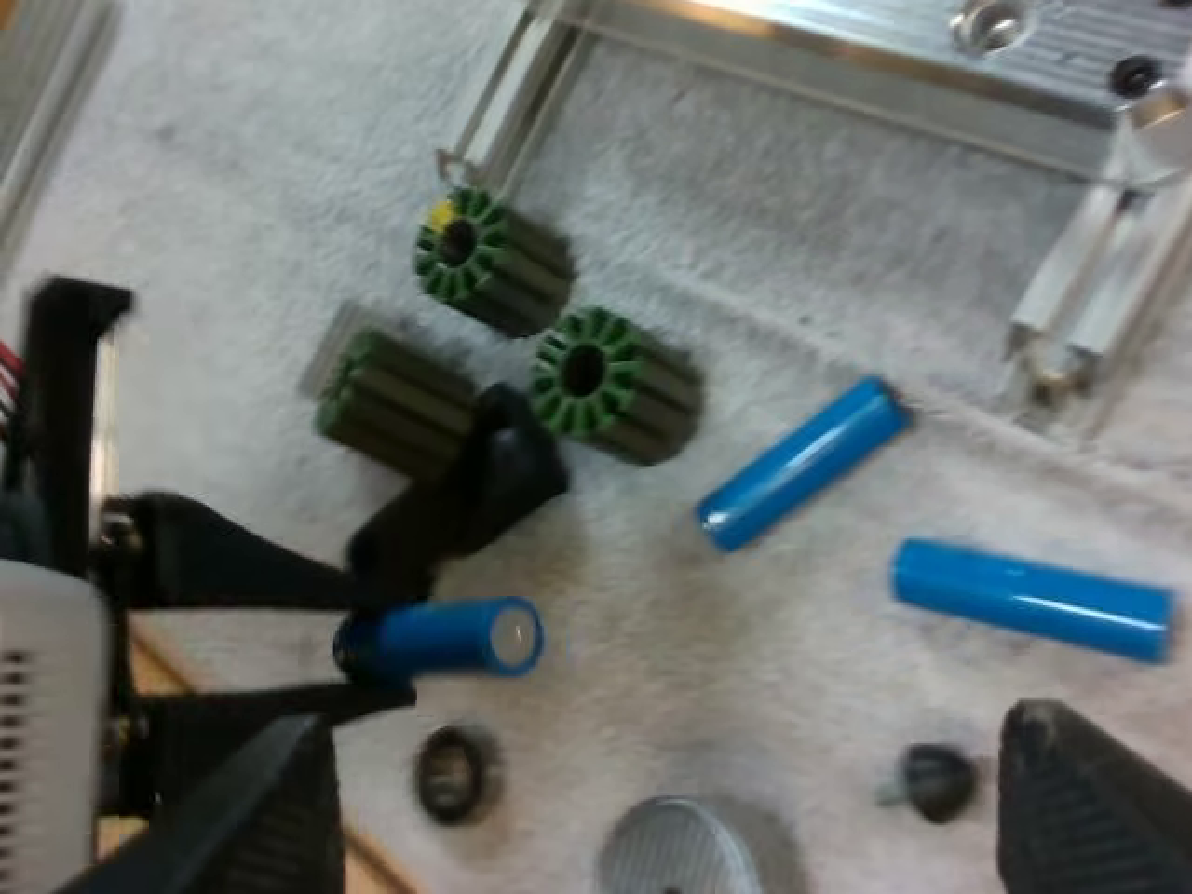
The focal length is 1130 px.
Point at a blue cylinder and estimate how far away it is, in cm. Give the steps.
Pixel: (863, 418)
Edges: (709, 533), (893, 397)
Span in pixels = √((893 - 709)² + (533 - 397)²) = 229 px
Physical span ≈ 6.4 cm
Depth = focal length × physical span / span in pixels = 1130 × 6.4 / 229 = 31.6 cm
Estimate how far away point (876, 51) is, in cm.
28.7
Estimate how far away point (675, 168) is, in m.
0.384
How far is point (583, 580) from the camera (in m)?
0.367
